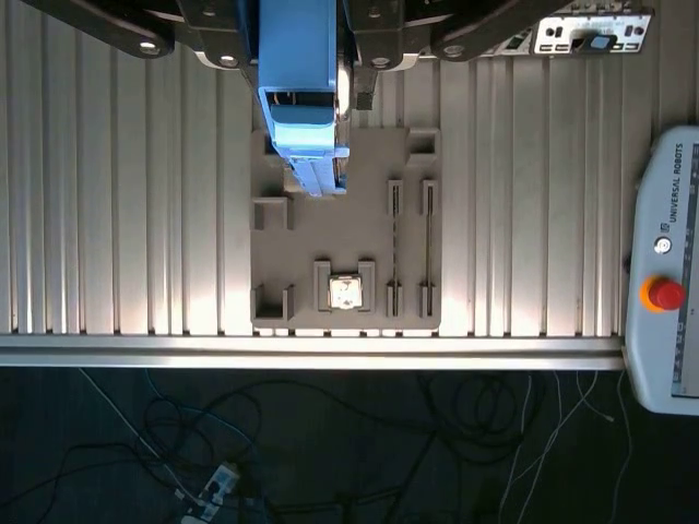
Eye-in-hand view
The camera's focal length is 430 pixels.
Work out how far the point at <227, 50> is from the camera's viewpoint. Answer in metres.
0.11 meters

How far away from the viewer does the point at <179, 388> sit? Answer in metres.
1.34 meters

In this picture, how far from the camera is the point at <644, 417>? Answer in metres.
1.32 meters

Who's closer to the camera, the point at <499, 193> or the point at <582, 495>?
The point at <499, 193>

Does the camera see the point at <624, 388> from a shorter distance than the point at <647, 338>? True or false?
False

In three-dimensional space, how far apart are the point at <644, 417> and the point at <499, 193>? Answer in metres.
1.26 meters

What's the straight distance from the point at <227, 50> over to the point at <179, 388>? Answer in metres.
1.41 meters

